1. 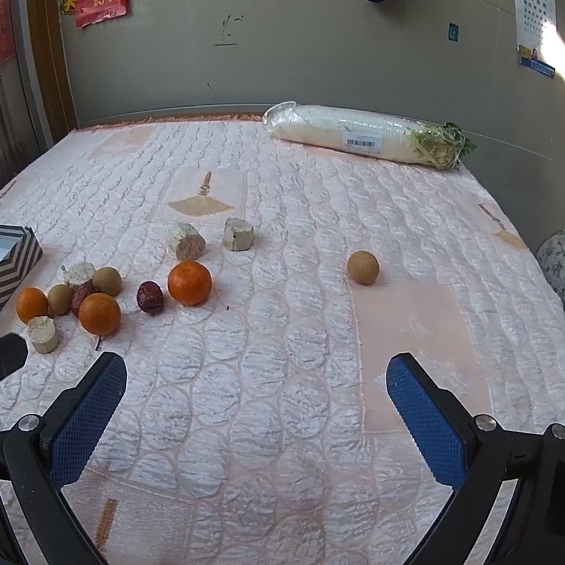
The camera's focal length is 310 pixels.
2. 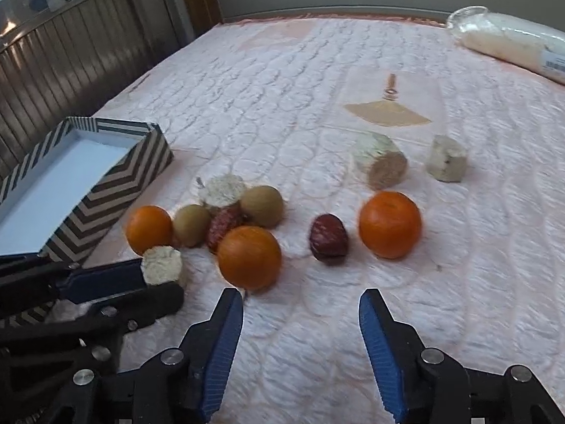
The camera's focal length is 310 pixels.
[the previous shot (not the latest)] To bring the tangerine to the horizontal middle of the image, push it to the right.
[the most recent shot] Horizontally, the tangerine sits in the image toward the right.
